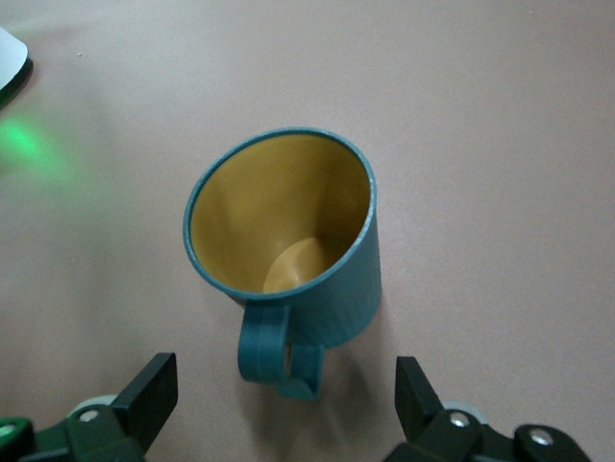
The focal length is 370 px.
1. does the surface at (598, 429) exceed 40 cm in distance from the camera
Nope
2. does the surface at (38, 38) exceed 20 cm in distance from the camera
Yep
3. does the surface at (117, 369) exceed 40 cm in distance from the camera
Nope
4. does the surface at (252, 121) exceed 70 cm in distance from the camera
Nope
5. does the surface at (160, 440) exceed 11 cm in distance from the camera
Yep
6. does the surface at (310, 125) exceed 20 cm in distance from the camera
Yep
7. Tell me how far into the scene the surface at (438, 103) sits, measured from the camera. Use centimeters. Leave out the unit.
29.4
